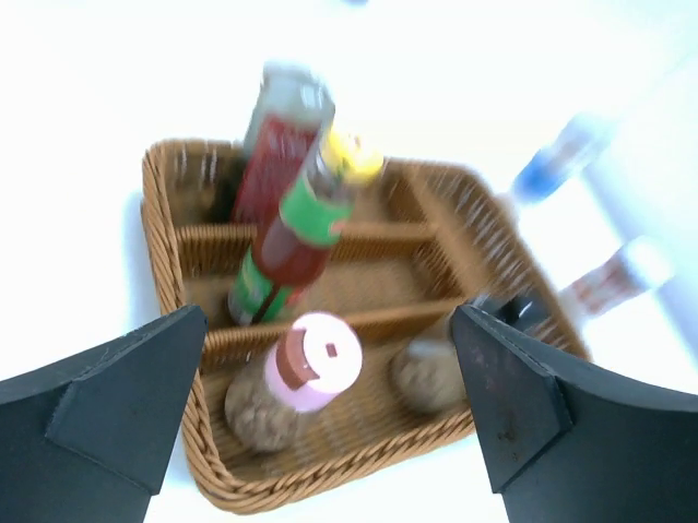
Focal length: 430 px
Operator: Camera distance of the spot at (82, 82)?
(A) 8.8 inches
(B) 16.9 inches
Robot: (B)
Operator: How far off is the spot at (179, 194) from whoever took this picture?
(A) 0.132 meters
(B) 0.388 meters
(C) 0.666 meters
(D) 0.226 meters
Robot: (B)
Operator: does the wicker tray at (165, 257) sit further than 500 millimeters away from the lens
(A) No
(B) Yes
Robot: (A)
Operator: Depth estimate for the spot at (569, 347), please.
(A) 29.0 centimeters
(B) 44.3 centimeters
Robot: (B)
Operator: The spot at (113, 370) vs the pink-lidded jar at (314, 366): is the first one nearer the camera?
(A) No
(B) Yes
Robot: (B)
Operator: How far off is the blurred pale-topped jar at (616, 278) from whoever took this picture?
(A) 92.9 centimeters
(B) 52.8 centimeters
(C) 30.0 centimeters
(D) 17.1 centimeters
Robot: (B)
